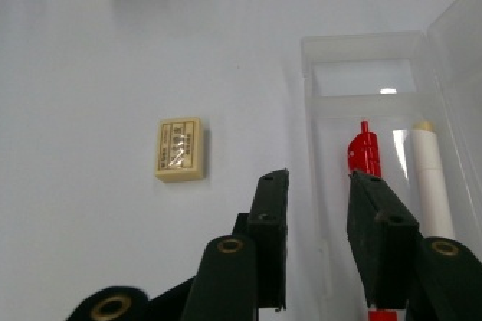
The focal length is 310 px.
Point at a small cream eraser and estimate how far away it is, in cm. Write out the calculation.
Position in the image: (180, 151)
Endpoints: (179, 118), (179, 180)
Size in the image = 180 - 118 = 62 px
Actual size ≈ 3.4 cm
Depth = focal length * actual size / size in the image = 310 * 3.4 / 62 = 17.0 cm
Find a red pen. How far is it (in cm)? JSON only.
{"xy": [363, 150], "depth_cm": 16.0}
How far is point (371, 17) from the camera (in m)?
0.210
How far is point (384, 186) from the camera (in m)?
0.088
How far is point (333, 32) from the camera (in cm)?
20.7
